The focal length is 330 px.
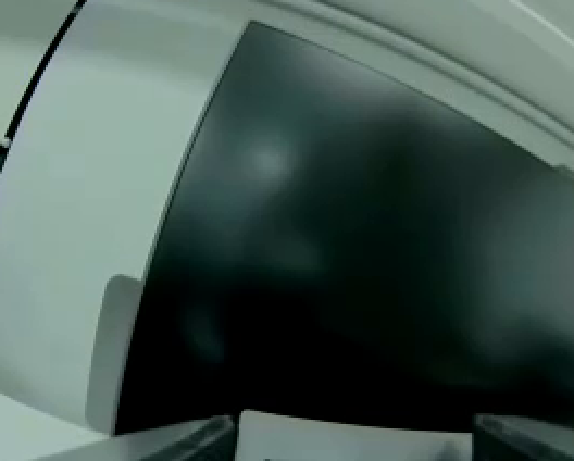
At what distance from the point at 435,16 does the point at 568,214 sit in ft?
2.647

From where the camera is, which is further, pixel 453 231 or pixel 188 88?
pixel 188 88

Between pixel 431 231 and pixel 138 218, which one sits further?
pixel 138 218

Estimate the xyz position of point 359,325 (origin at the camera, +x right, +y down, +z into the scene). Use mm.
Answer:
(32, 43, 143)

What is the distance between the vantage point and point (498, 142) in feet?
0.544

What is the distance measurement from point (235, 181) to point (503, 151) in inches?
5.97

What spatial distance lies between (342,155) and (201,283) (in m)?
0.085

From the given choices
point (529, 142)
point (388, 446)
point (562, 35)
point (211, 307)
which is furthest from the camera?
point (529, 142)

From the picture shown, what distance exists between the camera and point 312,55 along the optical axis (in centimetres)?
15.7

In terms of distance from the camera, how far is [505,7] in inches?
25.29

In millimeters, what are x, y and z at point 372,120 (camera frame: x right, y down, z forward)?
(41, -55, 156)

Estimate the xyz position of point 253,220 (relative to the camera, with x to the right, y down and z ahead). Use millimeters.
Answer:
(-14, -4, 143)

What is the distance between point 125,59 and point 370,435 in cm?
97.7

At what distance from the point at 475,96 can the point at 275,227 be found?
97.6 cm

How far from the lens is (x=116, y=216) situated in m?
0.756

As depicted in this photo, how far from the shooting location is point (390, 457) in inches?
3.30

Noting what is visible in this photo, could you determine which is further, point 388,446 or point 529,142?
point 529,142

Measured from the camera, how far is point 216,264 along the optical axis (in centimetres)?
13.9

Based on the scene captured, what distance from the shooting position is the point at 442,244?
15.2cm

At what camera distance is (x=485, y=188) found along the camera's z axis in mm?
160

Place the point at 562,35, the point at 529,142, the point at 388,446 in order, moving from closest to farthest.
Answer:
1. the point at 388,446
2. the point at 562,35
3. the point at 529,142

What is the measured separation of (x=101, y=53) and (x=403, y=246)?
3.191 ft

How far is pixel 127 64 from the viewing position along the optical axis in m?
0.796
